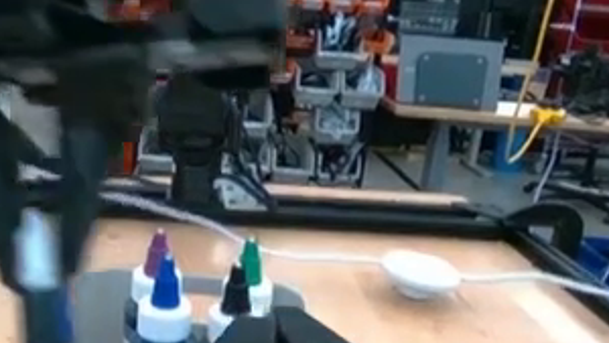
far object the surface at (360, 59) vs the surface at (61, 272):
The surface at (360, 59)
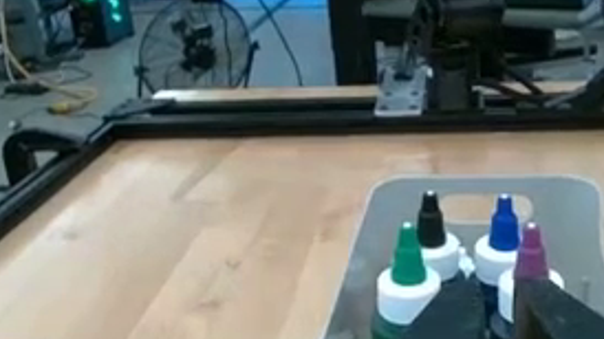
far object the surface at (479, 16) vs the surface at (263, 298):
The surface at (479, 16)
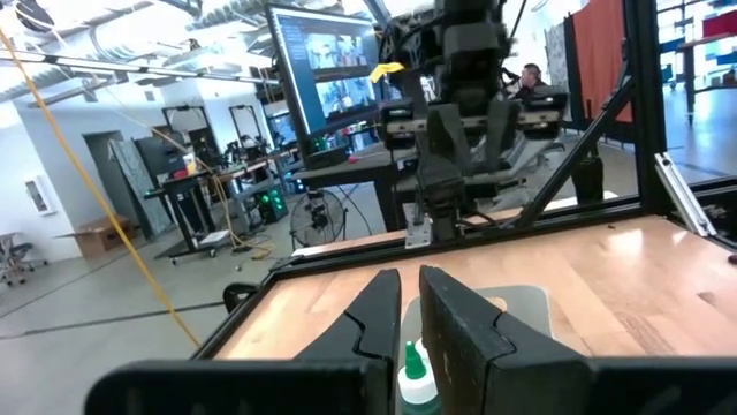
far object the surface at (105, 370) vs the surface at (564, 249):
The surface at (105, 370)
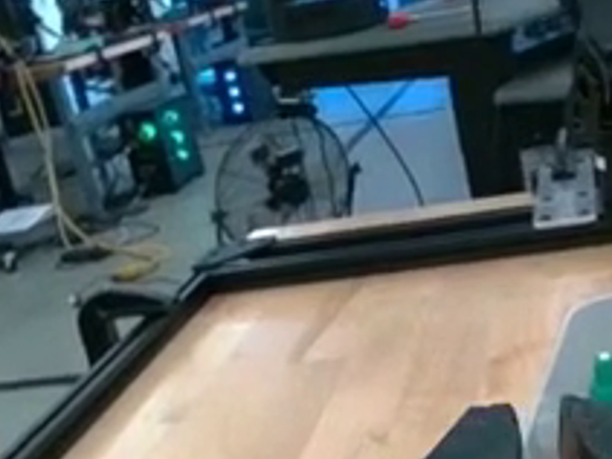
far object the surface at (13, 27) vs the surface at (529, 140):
The surface at (13, 27)
